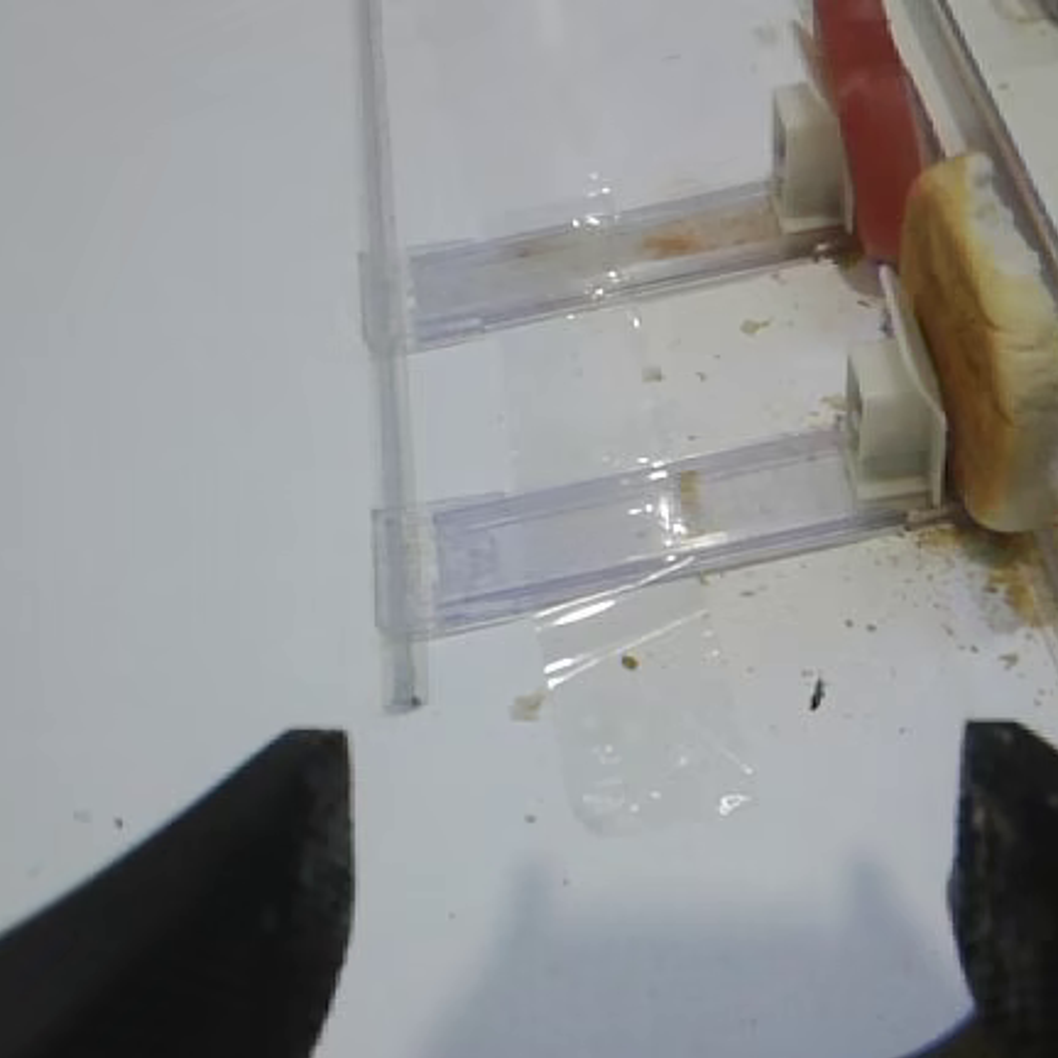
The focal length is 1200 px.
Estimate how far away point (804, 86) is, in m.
0.344
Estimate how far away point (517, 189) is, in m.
0.406
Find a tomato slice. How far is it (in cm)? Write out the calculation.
Position in the image: (890, 145)
Edge pixels: (844, 135), (925, 118)
Apparent size = √((925 - 844)² + (135 - 118)²) = 83 px
True size ≈ 2.2 cm
Distance = focal length × true size / apparent size = 1200 × 2.2 / 83 = 31.8 cm
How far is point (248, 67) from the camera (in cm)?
46.2
